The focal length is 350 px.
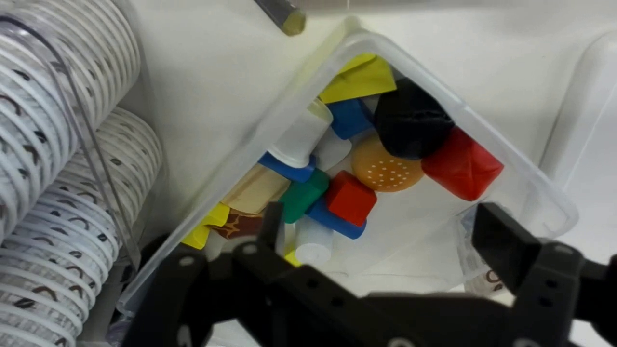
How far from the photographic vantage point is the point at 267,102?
304mm

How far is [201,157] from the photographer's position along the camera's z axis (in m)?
0.349

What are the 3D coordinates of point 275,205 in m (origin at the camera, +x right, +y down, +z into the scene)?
(-0.015, 0.013, 0.152)

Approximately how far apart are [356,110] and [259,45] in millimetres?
91

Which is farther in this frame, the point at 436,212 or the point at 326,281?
the point at 436,212

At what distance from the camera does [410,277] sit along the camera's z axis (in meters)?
0.483

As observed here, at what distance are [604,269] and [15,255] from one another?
275mm

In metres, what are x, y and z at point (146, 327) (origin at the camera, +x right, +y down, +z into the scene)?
(-0.038, 0.036, 0.083)

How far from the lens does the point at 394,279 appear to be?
479 millimetres

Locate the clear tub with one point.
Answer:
(523,171)

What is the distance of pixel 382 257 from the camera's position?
455 mm

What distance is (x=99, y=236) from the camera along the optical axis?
0.245m

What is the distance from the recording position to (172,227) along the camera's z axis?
1.393 ft

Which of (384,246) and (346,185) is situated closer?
(346,185)

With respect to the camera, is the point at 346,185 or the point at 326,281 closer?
the point at 326,281

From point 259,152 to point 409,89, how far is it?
126mm

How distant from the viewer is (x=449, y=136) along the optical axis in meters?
0.260

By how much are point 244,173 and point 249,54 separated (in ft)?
0.390
